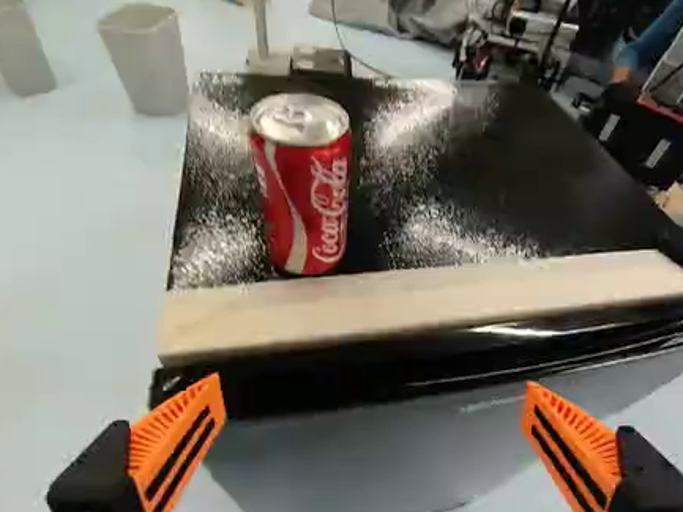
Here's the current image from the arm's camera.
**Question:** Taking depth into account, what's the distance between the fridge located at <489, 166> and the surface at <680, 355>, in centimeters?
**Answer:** Best guess: 25.0 cm.

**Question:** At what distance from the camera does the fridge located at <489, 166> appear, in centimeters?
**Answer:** Maybe 40.6 cm.

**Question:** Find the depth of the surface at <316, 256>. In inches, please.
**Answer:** The surface at <316, 256> sits about 11.0 in away.

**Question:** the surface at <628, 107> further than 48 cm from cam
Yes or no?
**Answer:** yes

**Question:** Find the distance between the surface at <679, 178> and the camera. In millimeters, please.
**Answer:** Around 1113 mm.

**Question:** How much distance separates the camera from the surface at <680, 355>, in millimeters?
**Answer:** Estimated at 282 mm.

